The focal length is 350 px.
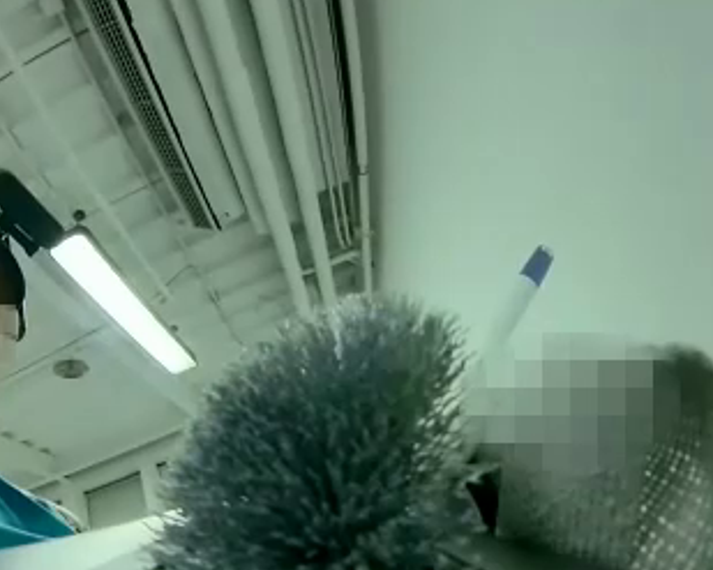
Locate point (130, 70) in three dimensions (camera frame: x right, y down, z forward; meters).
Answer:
(-0.751, -0.776, 0.972)

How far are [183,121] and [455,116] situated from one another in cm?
98.4

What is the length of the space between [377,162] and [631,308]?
1174 millimetres

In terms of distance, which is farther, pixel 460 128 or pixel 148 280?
pixel 148 280

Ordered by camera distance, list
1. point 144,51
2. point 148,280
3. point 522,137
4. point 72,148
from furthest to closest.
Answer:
point 148,280
point 72,148
point 144,51
point 522,137

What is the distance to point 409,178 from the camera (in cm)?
135.6

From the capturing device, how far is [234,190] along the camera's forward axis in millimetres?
1523

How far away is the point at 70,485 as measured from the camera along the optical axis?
7.412 feet

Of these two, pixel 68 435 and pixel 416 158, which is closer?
pixel 416 158

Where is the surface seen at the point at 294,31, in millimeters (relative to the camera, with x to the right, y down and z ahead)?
(-199, -929, 1123)

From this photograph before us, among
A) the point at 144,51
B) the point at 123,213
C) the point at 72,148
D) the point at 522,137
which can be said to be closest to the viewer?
the point at 522,137

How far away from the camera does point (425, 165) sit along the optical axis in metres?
1.22

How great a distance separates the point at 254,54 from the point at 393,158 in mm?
653

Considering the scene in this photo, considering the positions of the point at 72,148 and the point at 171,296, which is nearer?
the point at 72,148

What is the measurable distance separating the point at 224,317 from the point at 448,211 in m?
1.73

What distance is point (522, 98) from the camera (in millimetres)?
731

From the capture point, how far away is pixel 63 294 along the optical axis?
1359 mm

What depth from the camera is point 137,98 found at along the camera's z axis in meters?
1.06

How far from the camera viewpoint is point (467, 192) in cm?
107.0

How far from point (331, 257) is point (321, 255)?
13.8 cm

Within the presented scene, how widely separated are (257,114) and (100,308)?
1.19m

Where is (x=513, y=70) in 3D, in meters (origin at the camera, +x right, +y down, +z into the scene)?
(0.360, -0.487, 0.715)

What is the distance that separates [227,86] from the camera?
3.547 ft
